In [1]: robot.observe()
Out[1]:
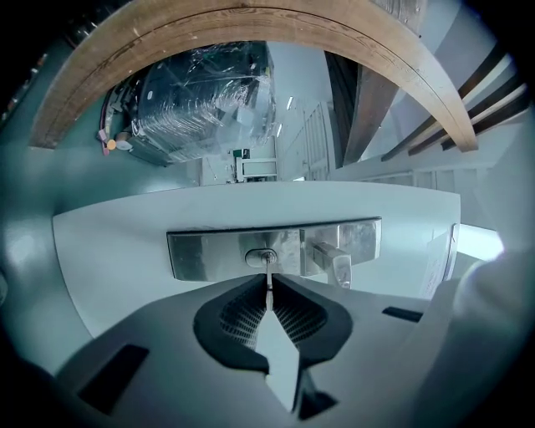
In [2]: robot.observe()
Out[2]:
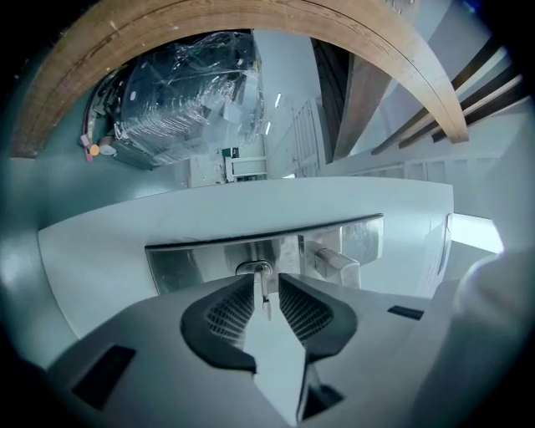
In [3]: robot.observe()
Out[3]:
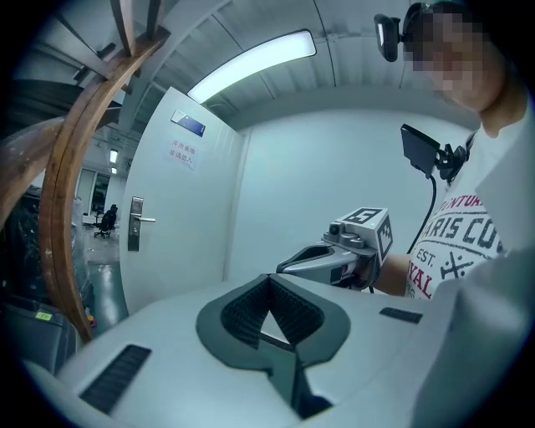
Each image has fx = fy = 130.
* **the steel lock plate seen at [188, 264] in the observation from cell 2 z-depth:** 11.9 cm
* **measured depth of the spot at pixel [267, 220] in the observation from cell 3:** 105.2 cm
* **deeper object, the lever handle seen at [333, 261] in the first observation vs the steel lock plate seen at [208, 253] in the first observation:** the steel lock plate
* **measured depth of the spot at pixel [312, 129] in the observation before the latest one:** 203.0 cm
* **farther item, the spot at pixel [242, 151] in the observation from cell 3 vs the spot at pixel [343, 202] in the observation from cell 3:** the spot at pixel [242, 151] in the observation from cell 3
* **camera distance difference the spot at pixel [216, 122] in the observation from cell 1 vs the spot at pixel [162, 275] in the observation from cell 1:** 43.7 cm
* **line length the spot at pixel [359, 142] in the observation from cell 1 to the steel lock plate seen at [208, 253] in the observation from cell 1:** 139.5 cm
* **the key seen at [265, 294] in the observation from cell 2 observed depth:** 13.4 cm
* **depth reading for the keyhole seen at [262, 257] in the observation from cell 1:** 15.5 cm
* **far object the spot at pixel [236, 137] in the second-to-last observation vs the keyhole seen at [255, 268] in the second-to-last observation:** the spot at pixel [236, 137] in the second-to-last observation
